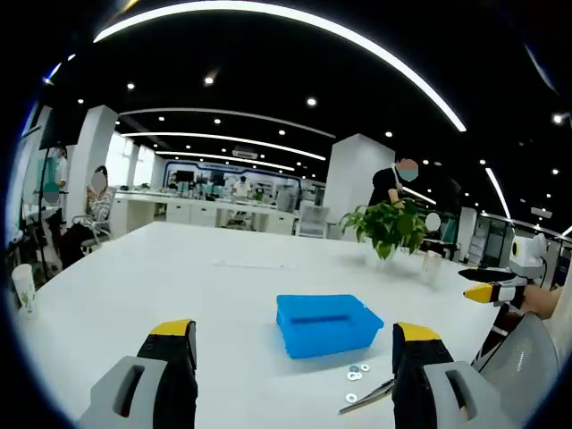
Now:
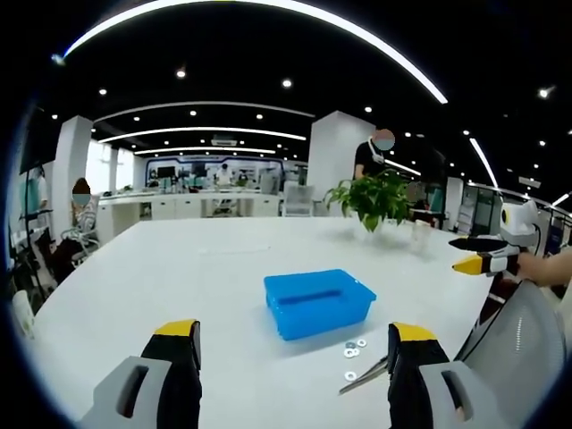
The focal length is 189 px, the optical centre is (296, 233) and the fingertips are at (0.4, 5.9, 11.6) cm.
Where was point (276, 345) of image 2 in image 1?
[282, 362]
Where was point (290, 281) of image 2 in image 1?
[302, 301]
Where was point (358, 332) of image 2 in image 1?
[363, 357]
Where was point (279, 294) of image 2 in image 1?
[290, 313]
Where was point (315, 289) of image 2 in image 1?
[325, 311]
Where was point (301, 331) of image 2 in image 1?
[308, 350]
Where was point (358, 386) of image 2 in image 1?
[358, 407]
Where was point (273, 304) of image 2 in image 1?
[284, 322]
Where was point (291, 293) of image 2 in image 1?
[302, 314]
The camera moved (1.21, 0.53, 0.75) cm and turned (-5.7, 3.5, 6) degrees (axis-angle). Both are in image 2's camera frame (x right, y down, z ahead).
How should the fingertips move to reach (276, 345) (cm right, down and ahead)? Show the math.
Same point in image 1: (282, 362)
Lens distortion: too large to triangulate
Depth ≈ 23.4 cm
Right of the camera ≈ -2.9 cm
Down from the camera ≈ 15.9 cm
Offset = (right, down, depth) - fingertips = (-2.9, 15.9, 23.4) - (0.4, 5.9, 11.6) = (-3.3, 10.0, 11.8) cm
Between the fingers? no
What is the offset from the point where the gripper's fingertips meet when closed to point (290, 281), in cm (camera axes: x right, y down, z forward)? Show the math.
Same point in image 1: (302, 301)
Lens distortion: small
Without the rotation = (302, 301) rotated by (5.7, -3.5, -6) degrees = (296, 280)
Disparity in x = 296 - 290 = 6 px, too small to triangulate
Depth ≈ 34.2 cm
Right of the camera = (x - centre x) · depth / focal length = (290 - 296) · 34.2 / 189 = -1.1 cm
Down from the camera = (y - centre y) · depth / focal length = (281 - 233) · 34.2 / 189 = 8.7 cm
Offset = (right, down, depth) - fingertips = (-1.1, 8.7, 34.2) - (0.4, 5.9, 11.6) = (-1.5, 2.8, 22.6) cm
Between the fingers? no
